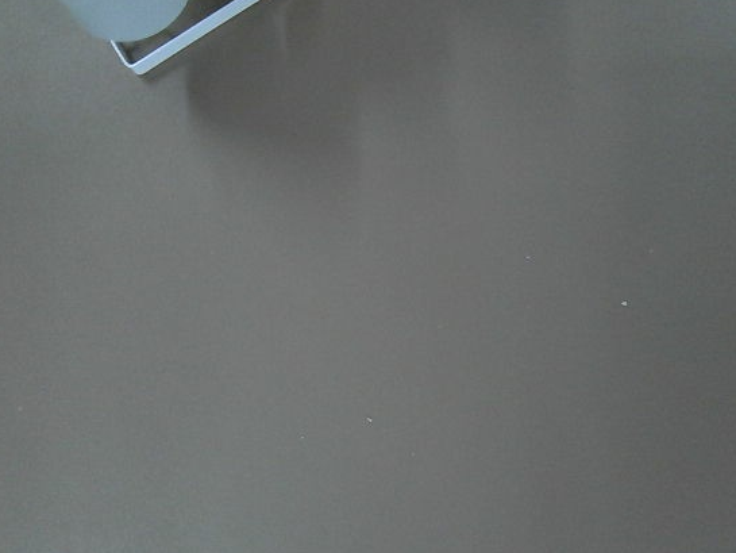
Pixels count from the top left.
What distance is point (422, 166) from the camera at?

The camera is 41.4 cm from point (422, 166).

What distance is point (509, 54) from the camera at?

The camera is 41.5 cm from point (509, 54).

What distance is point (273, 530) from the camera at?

The camera is 40.6 cm from point (273, 530).

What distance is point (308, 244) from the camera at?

The camera is 41.4 cm from point (308, 244).

